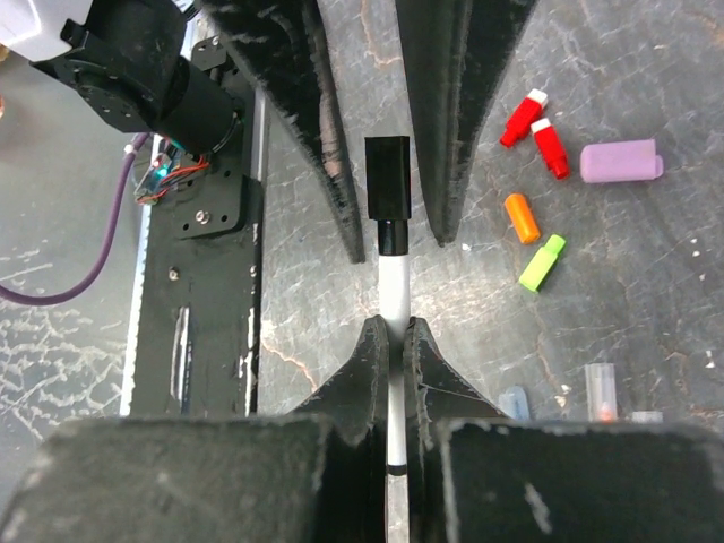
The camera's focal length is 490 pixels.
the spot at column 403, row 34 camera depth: 13 cm
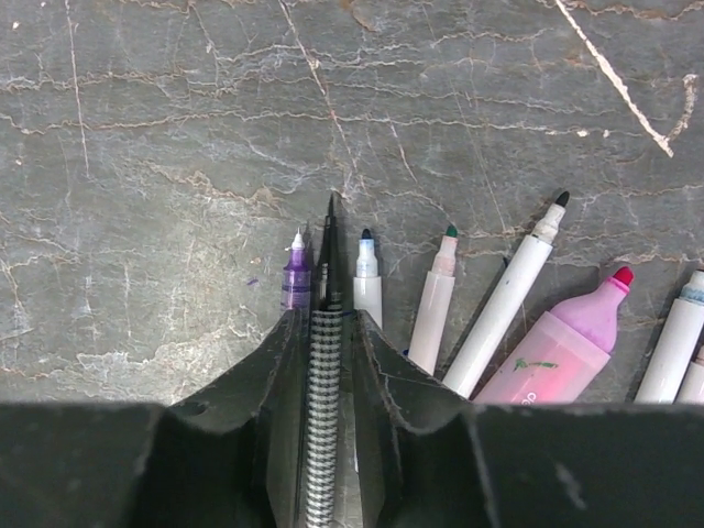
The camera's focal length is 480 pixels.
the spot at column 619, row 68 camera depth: 15 cm
